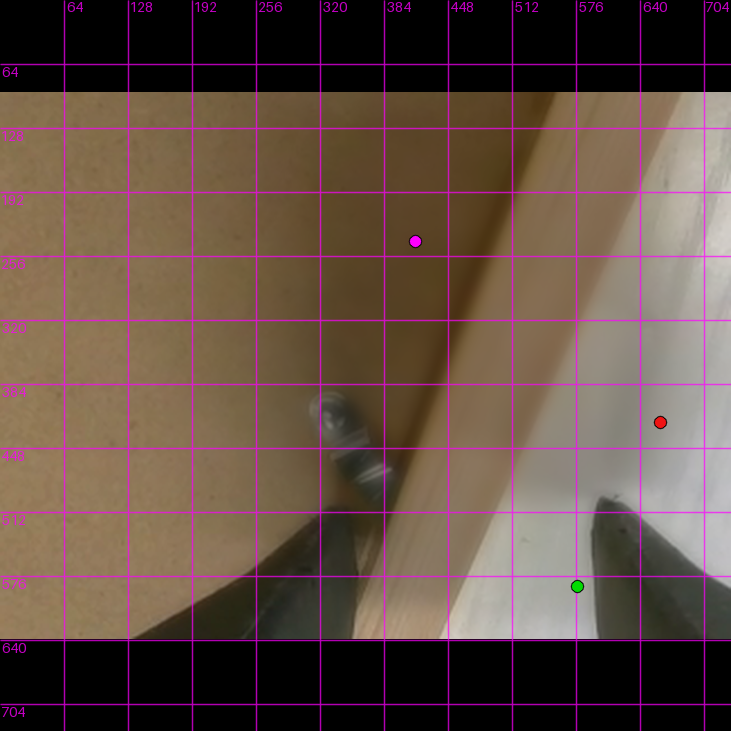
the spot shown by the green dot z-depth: 16.0 cm
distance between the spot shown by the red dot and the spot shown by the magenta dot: 5.2 cm
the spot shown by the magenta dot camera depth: 13.7 cm
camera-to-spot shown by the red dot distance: 14.6 cm
